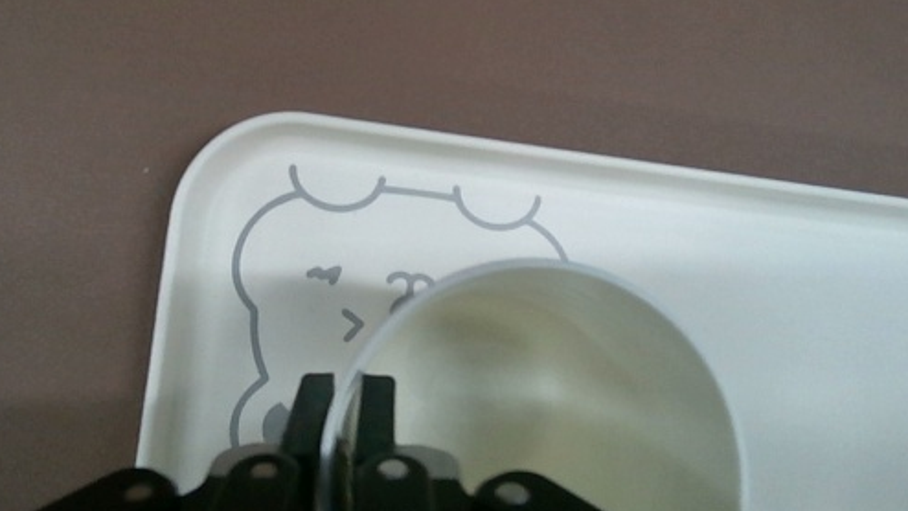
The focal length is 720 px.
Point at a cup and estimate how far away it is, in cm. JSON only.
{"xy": [535, 366], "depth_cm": 19.7}
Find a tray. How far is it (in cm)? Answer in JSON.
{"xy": [824, 302], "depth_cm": 23.9}
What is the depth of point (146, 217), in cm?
20.2
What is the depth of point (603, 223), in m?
0.226
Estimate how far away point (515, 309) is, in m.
0.191
